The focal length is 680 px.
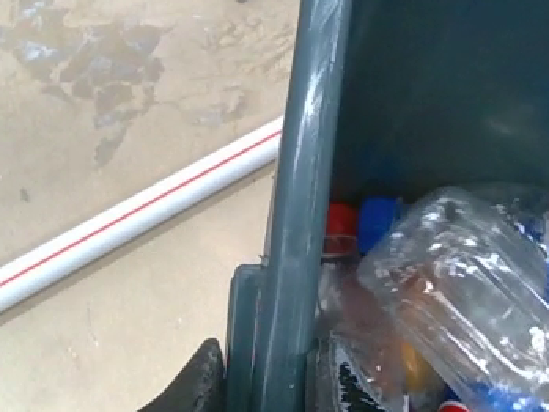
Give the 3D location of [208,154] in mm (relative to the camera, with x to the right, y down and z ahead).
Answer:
(-46, -36, 491)

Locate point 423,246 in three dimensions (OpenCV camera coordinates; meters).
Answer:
(0.064, 0.017, 0.287)

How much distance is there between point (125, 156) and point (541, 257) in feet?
1.014

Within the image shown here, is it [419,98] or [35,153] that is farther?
[35,153]

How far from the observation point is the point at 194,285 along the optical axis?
477 mm

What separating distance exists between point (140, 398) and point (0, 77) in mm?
246

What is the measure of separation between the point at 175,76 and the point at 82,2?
3.48 inches

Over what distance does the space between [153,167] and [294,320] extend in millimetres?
375

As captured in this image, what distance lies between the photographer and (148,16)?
1.722ft

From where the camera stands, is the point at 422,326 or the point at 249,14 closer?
the point at 422,326

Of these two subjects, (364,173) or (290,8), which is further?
(290,8)

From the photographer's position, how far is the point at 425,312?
28.1 centimetres

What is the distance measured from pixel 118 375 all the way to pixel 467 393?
0.858 ft

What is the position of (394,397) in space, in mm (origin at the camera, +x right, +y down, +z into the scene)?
(51, 81, 283)

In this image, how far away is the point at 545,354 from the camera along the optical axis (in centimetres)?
27.0

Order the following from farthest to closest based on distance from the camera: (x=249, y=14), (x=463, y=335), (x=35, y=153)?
(x=249, y=14) > (x=35, y=153) > (x=463, y=335)

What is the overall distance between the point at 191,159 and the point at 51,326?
0.492 ft

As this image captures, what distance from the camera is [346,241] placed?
310mm

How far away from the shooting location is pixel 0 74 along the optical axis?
0.495 meters

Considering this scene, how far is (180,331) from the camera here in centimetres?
46.7

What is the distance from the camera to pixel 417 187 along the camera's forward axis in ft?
1.023

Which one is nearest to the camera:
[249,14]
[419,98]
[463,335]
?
[419,98]

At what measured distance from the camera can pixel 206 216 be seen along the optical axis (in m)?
0.491
